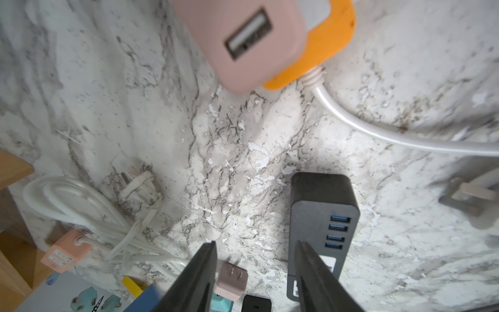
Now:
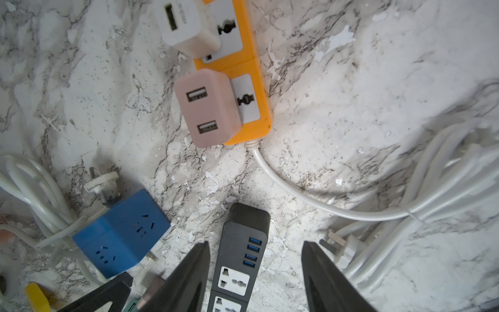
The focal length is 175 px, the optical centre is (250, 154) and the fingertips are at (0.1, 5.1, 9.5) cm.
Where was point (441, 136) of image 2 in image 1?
out of view
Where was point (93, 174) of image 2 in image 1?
[126, 179]
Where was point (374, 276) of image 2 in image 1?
out of view
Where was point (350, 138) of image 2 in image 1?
out of view
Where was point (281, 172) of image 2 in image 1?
[363, 112]
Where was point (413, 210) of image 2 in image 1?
out of view
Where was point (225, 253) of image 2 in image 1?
[299, 237]
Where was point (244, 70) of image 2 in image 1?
out of view
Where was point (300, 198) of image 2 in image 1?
[400, 143]
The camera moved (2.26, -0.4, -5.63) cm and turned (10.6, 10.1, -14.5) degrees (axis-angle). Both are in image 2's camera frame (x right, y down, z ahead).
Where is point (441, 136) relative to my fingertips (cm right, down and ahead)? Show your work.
In image 1: out of view, so can't triangulate
Estimated depth: about 14.4 cm
Right of the camera = (x - centre x) * depth / focal length = (441 - 250) * 14.4 / 175 = 15.7 cm
Down from the camera = (y - centre y) * depth / focal length = (136 - 154) * 14.4 / 175 = -1.5 cm
Offset = (right, down, depth) - fingertips = (15.7, -1.5, 14.4) - (0.1, 5.1, 9.5) = (15.6, -6.6, 4.9) cm
Between the fingers? no
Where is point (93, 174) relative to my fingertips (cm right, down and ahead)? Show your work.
In image 1: (126, 179)
Lens distortion: small
Without the rotation = (126, 179) rotated by (-10.6, -10.1, 14.5) degrees = (60, 177)
Disparity in x = 60 - 93 = -33 px
Pixels from centre = 60 - 250 = -190 px
Depth = (focal length * move right - pixels from centre * move ahead) / disparity = (175 * 2.26 - (-190) * (-5.63)) / (-33) = (395.5 - 1069.7) / (-33) = -674.2 / (-33) = 20.4 cm
Right of the camera: about -18.4 cm
Down from the camera: about 2.1 cm
Offset = (right, down, depth) - fingertips = (-18.4, 2.1, 20.4) - (0.1, 5.1, 9.5) = (-18.5, -3.0, 10.9) cm
Between the fingers? no
